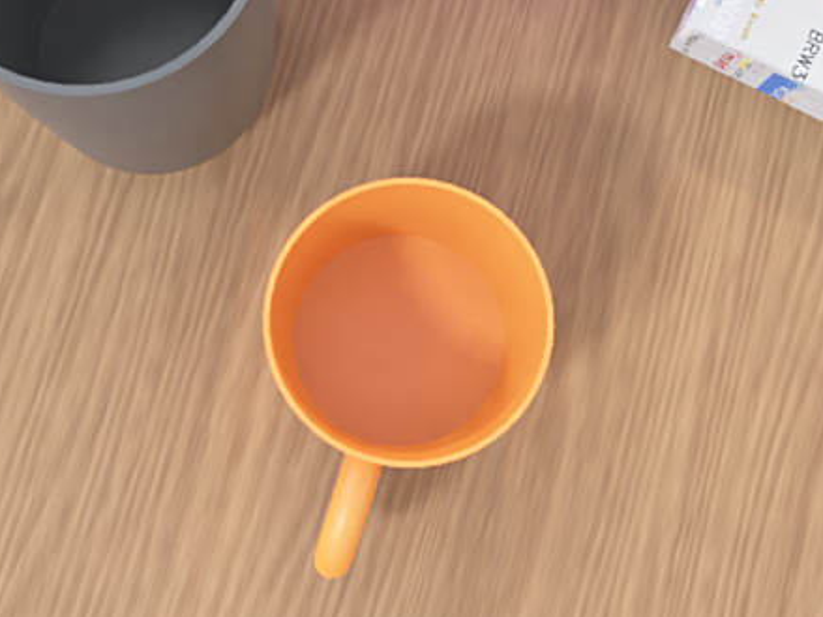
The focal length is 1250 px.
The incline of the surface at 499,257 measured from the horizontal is 86°.
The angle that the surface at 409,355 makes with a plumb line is 90°.
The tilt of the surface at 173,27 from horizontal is 0°.
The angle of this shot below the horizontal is 83°.
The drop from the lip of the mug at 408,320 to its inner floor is 56 millimetres.
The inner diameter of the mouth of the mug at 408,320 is 72 millimetres.
